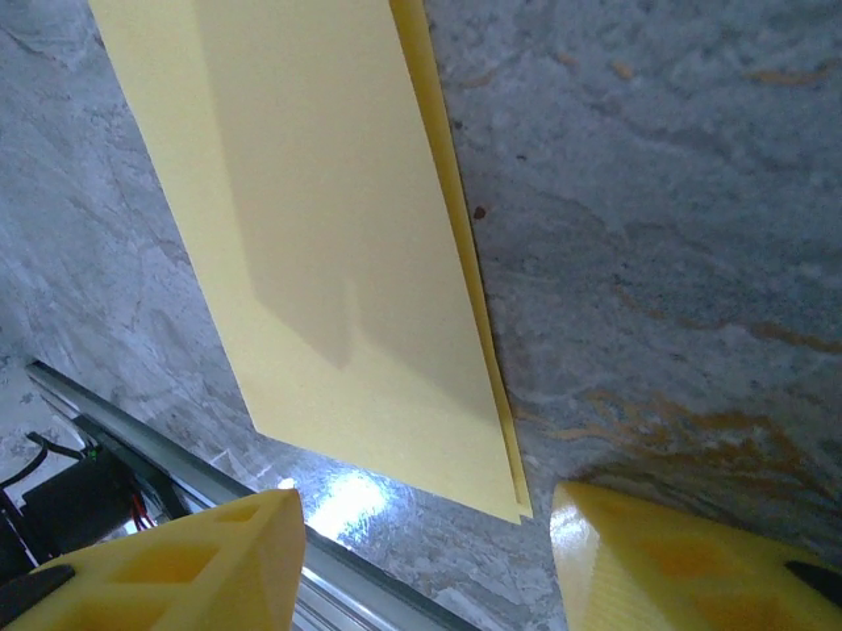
> In the gripper frame, what is the left/right and up/down move toward the yellow sheet near (276,105) (mm)? Answer in JSON. Use signs: + is left and down.
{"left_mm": 28, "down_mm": -67}
> how far away is the yellow sheet near (276,105) from the camera in this shot
Report lengths in mm. Answer in JSON.
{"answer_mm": 97}
